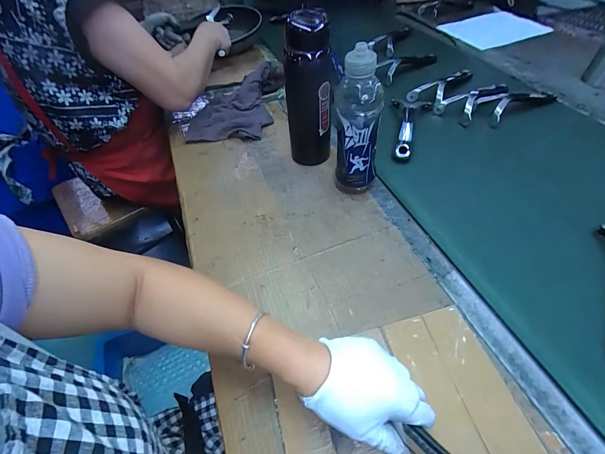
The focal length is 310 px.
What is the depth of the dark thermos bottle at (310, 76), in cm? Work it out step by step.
Endpoints: (307, 8), (307, 165)
Physical size ≈ 26.9 cm
Size in pixels = 165 − 8 = 157 px
Distance from the camera = focal length × physical size / size in pixels = 310 × 26.9 / 157 = 53.1 cm
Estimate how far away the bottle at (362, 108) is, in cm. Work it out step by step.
Endpoints: (359, 42), (359, 193)
Physical size ≈ 23.2 cm
Size in pixels = 193 − 42 = 151 px
Distance from the camera = focal length × physical size / size in pixels = 310 × 23.2 / 151 = 47.6 cm
